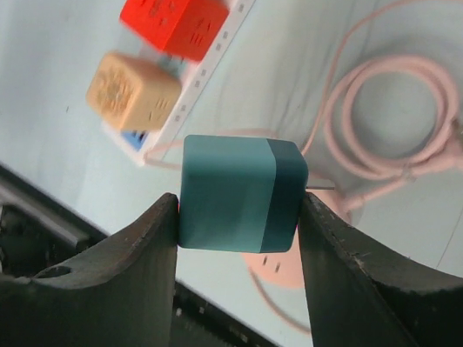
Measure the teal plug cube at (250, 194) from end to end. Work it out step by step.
Real size ≈ 4.2 cm
Opposite edges: (181, 190), (302, 198)
Apparent size = √((302 − 181)² + (198 − 190)²) = 121 px
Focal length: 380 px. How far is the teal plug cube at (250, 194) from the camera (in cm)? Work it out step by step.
Distance from the camera = focal length × real size ÷ apparent size = 380 × 4.2 ÷ 121 = 13.2 cm
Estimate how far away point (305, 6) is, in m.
0.337
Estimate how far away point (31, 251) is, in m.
0.474
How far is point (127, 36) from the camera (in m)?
0.440
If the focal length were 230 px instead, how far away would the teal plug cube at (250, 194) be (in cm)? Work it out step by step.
Distance from the camera = focal length × real size ÷ apparent size = 230 × 4.2 ÷ 121 = 8.0 cm
